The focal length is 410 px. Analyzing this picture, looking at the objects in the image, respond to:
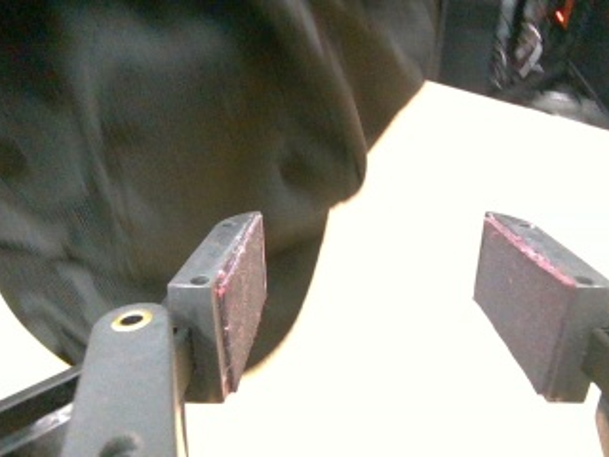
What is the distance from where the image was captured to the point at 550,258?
7.9cm

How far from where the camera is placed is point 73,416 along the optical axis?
0.176ft

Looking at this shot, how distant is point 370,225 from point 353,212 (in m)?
0.022

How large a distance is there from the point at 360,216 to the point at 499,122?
205 mm

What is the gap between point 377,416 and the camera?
0.759 feet

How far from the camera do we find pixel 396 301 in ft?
0.932

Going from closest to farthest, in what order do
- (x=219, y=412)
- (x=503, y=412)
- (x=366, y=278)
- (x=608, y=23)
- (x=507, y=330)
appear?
(x=507, y=330)
(x=503, y=412)
(x=219, y=412)
(x=366, y=278)
(x=608, y=23)

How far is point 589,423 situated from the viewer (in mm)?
209

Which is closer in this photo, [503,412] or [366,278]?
[503,412]

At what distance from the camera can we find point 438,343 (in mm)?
256

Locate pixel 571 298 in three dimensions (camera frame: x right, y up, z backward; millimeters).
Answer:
(48, -12, -70)

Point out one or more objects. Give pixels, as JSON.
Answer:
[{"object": "cap", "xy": [126, 122]}]

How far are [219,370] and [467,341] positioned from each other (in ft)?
0.713

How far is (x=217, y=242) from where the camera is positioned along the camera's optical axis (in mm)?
94

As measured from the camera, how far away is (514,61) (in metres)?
1.770

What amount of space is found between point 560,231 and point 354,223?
0.528ft

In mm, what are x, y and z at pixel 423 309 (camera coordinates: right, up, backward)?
(82, -55, -276)

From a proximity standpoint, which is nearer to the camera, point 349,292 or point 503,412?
point 503,412
